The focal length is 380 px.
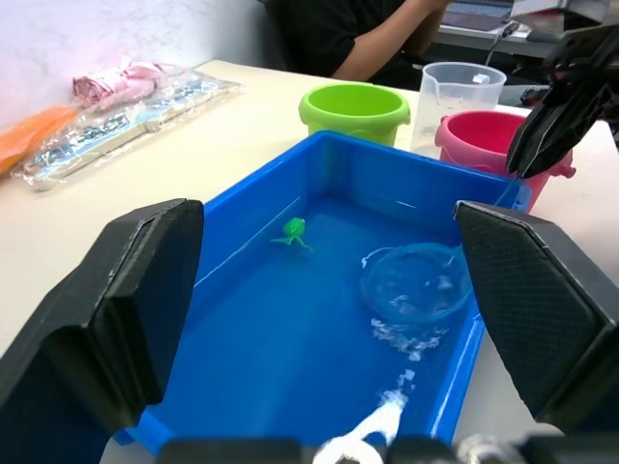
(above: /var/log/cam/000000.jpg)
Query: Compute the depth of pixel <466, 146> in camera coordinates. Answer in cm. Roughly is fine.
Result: 28
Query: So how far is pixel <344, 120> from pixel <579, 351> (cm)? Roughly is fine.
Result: 32
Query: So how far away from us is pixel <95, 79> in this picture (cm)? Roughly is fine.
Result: 56
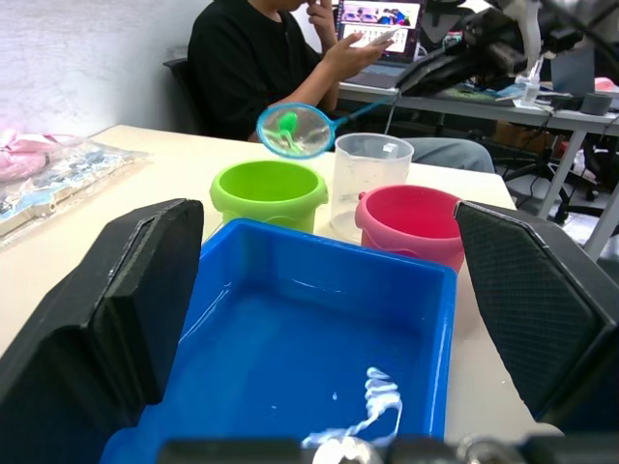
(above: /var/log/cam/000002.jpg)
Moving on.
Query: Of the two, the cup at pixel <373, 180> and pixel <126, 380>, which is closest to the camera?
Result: pixel <126, 380>
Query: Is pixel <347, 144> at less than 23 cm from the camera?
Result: nope
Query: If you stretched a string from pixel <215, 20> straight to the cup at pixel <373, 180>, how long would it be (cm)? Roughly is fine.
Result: 74
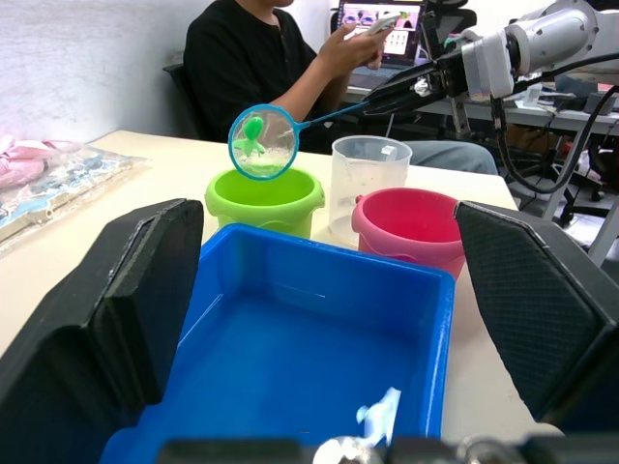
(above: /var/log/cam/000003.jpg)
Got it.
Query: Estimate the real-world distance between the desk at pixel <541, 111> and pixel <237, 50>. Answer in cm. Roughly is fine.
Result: 85
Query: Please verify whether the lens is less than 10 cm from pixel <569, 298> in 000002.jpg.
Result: yep
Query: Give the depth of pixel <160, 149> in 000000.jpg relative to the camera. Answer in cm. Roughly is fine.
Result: 50
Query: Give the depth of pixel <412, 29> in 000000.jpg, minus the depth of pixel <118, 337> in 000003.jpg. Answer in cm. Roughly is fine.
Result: 96
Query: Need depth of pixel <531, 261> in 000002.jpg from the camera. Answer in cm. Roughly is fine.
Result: 7
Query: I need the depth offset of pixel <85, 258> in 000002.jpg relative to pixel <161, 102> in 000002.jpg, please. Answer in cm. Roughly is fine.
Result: -89
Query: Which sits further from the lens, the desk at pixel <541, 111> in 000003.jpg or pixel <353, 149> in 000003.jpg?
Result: desk at pixel <541, 111> in 000003.jpg
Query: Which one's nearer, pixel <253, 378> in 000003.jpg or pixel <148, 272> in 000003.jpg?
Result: pixel <148, 272> in 000003.jpg
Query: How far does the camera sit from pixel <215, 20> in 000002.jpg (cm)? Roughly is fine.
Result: 91
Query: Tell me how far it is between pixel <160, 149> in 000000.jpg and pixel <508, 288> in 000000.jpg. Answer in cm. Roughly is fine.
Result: 50
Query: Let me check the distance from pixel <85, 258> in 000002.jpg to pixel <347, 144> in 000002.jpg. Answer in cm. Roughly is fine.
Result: 38
